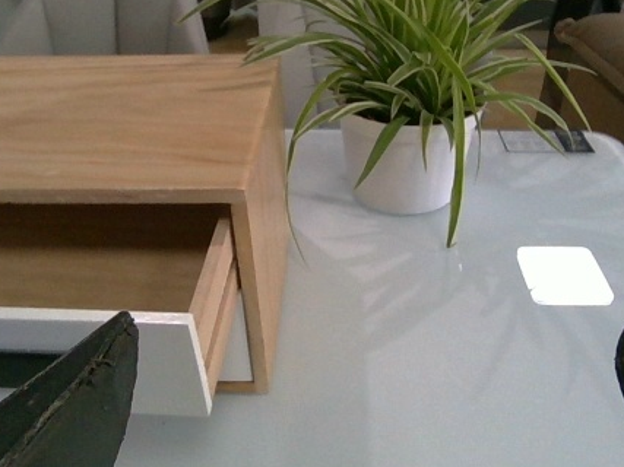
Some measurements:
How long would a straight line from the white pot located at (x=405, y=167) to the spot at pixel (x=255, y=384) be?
29.7 centimetres.
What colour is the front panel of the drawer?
White
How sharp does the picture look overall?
The picture is slightly soft and grainy, though the main objects are still easy to make out.
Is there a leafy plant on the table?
Yes, there is.
